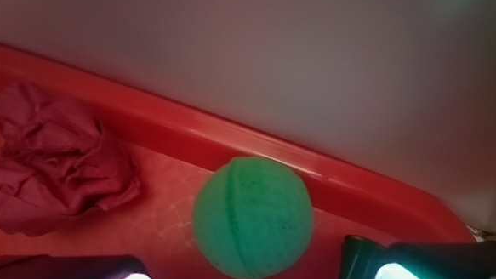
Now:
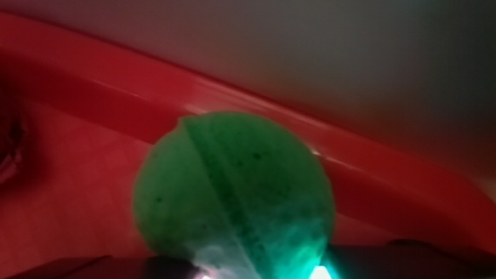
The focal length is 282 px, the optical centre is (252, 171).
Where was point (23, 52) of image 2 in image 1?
[138, 115]
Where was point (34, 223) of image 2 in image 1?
[140, 228]
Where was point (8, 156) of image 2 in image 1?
[131, 183]
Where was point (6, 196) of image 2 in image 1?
[118, 211]
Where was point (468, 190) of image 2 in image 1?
[430, 199]
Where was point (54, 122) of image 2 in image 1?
[151, 159]
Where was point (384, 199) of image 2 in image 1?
[374, 206]
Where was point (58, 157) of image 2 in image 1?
[156, 183]
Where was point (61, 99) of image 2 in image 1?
[159, 145]
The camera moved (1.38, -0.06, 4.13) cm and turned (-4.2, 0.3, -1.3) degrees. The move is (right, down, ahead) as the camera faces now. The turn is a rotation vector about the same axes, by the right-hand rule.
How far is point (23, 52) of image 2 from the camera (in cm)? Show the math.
In image 1: (138, 115)
Lens distortion: too large to triangulate
Estimated depth: about 6.6 cm
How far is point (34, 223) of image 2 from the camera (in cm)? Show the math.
In image 1: (140, 228)
Lens distortion: too large to triangulate
Estimated depth: about 7.4 cm
